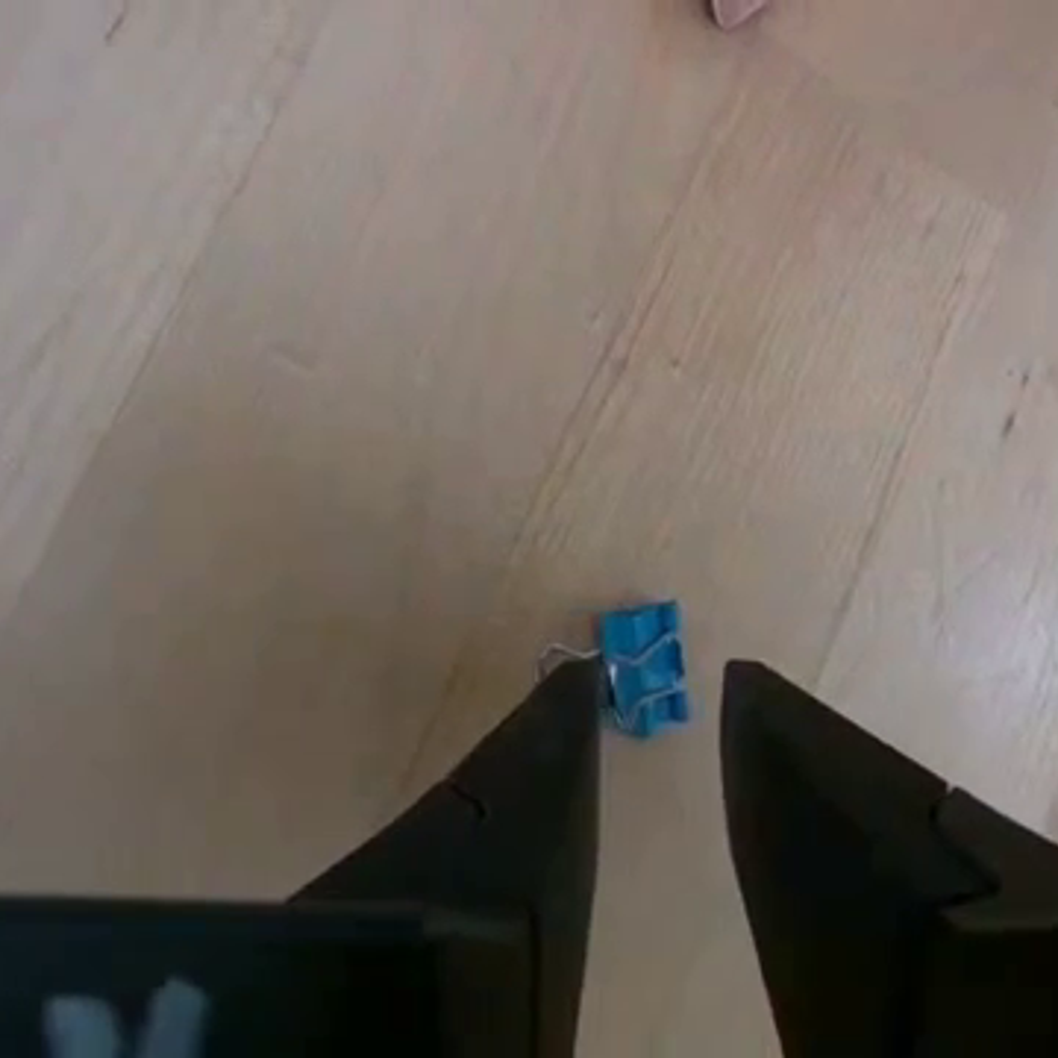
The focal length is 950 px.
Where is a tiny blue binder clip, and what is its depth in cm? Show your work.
Position in the image: (645, 653)
Edges: (636, 607), (652, 733)
Size in pixels = sqrt((652 - 636)^2 + (733 - 607)^2) = 127 px
Real size: about 1.6 cm
Distance = focal length * real size / size in pixels = 950 * 1.6 / 127 = 12.0 cm
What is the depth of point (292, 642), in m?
0.108
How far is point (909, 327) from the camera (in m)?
0.135
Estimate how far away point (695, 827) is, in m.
0.124
